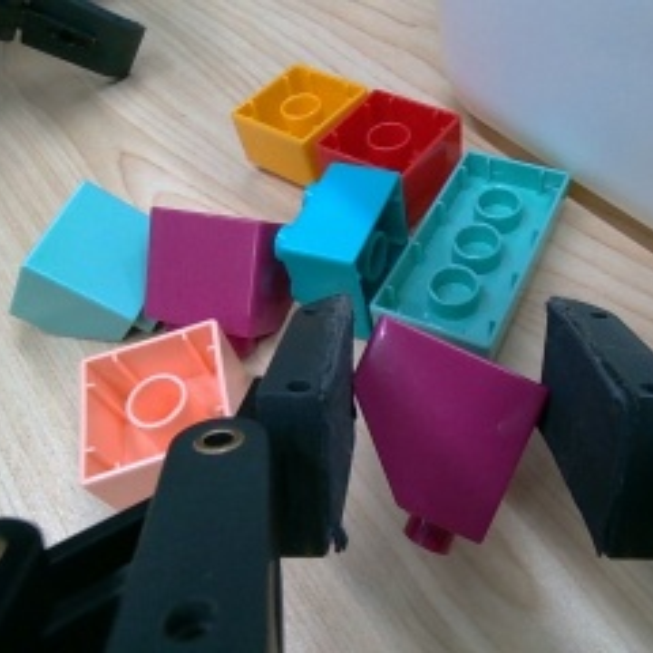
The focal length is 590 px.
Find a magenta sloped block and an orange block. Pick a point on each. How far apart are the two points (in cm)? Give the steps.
Magenta sloped block: at (216, 273), depth ≈ 14.6 cm
Orange block: at (292, 112), depth ≈ 18.9 cm
Difference in the image plane ≈ 5.6 cm
Depth difference = 18.9 - 14.6 = 4.3 cm
Total distance = √(difference in the image plane² + depth difference²) = √(5.6² + 4.3²) = 7.1 cm
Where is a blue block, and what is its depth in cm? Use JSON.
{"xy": [341, 243], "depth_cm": 13.6}
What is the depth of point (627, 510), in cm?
7.7
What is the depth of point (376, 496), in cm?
13.1
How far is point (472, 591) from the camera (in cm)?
11.8
